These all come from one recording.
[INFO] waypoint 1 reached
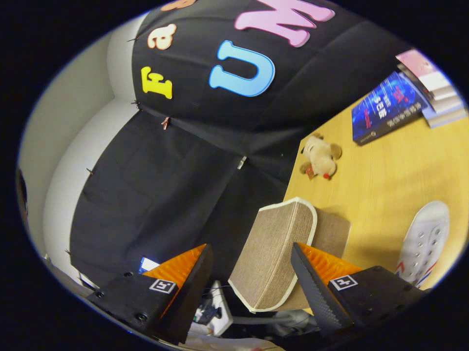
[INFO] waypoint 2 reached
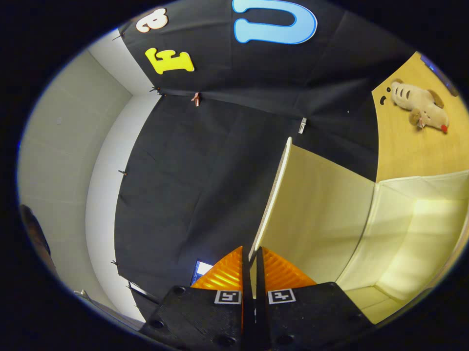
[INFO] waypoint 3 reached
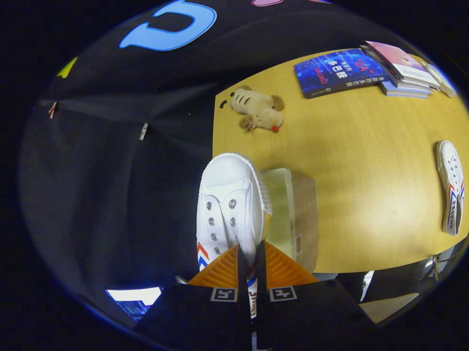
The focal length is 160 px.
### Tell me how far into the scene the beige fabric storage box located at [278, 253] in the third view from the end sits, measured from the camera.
278 millimeters or so.

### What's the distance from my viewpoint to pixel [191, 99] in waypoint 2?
The camera is 1265 millimeters from pixel [191, 99] in waypoint 2.

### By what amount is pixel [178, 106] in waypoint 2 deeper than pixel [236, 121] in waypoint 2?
Around 221 millimeters deeper.

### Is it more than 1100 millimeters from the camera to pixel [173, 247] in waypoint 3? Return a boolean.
false

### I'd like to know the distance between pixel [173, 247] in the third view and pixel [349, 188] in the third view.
My estimate is 934 millimeters.

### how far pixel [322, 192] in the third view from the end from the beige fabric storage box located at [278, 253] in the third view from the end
About 339 millimeters.

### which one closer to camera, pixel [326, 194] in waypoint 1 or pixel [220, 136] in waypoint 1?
Pixel [326, 194] in waypoint 1 is nearer.

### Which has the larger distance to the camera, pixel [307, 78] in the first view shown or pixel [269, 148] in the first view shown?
That would be pixel [269, 148] in the first view shown.

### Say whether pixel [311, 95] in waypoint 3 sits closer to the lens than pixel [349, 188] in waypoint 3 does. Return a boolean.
false

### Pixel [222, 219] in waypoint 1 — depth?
Depth: 1079 millimeters.

